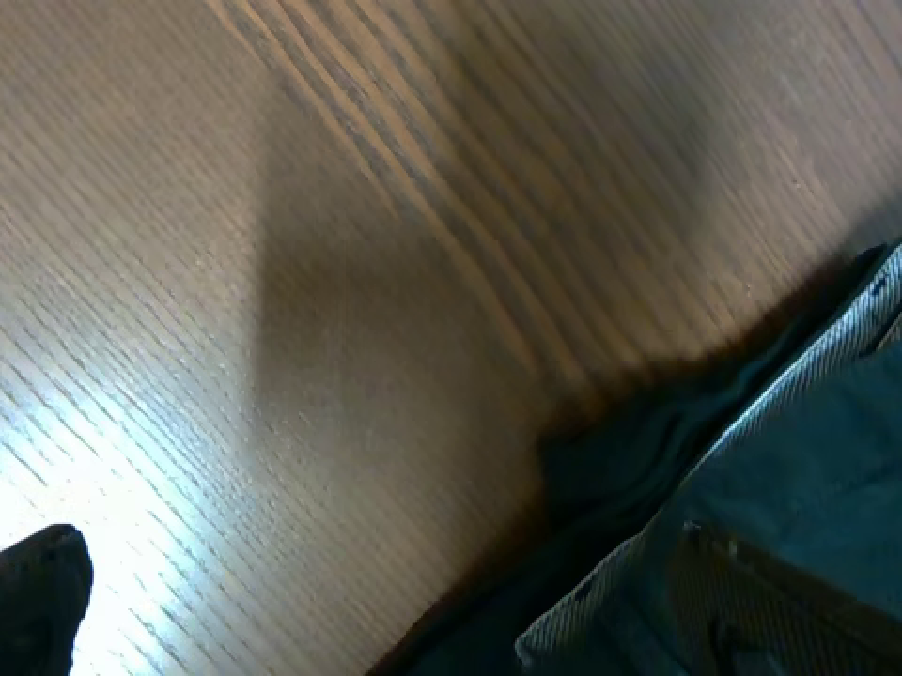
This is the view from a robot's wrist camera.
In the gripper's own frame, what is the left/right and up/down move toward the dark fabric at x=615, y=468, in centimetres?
8.7 right and 7.0 down
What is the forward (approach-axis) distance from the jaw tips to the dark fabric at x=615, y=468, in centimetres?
11.2
